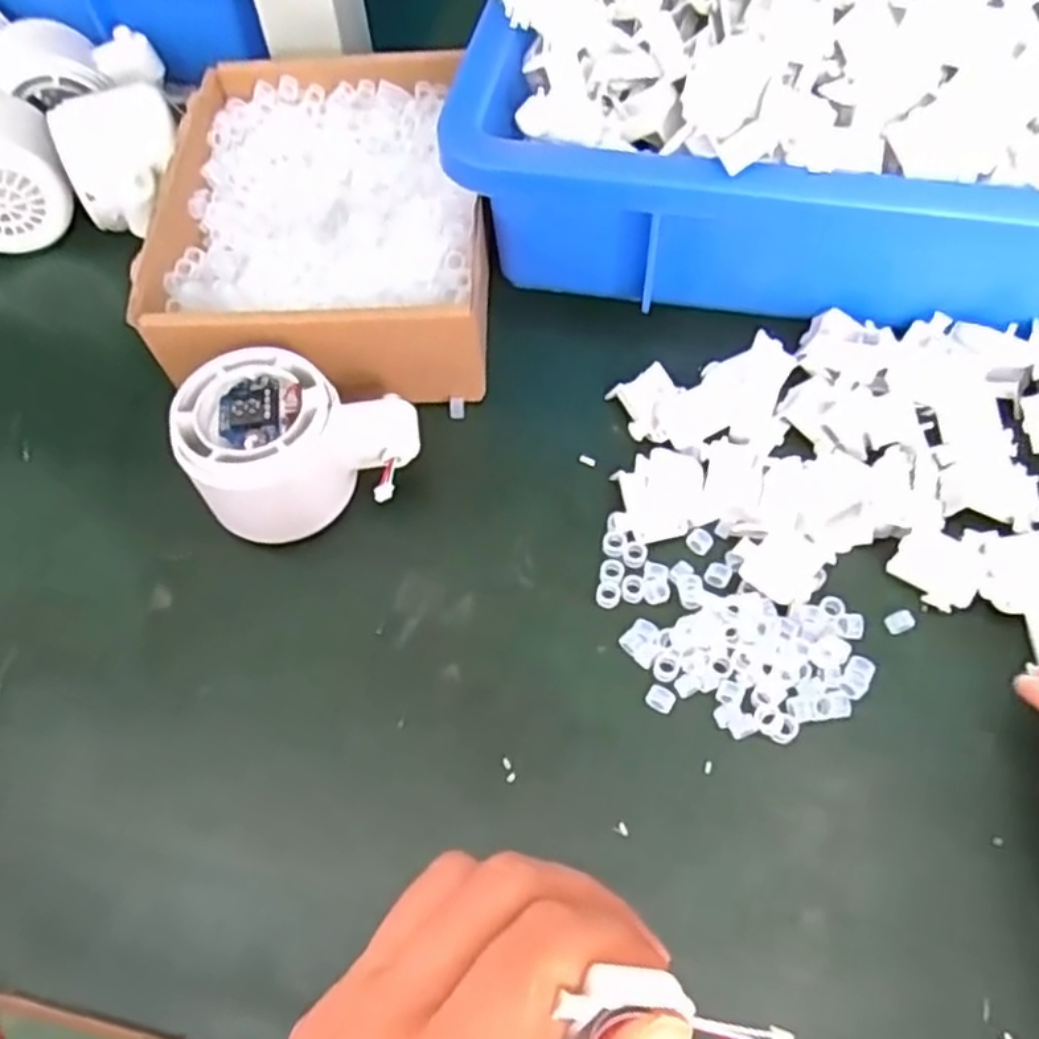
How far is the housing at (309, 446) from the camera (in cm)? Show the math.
Opposite edges: (170, 446), (420, 446)
True size ≈ 9.4 cm
Apparent size = 420 − 170 = 250 px
Focal length ≈ 850 px
Distance = focal length × true size ÷ apparent size = 850 × 9.4 ÷ 250 = 32.0 cm
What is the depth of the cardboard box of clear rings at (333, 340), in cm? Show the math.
Opposite edges: (129, 270), (489, 270)
True size ≈ 16.2 cm
Apparent size = 489 − 129 = 360 px
Distance = focal length × true size ÷ apparent size = 850 × 16.2 ÷ 360 = 38.2 cm
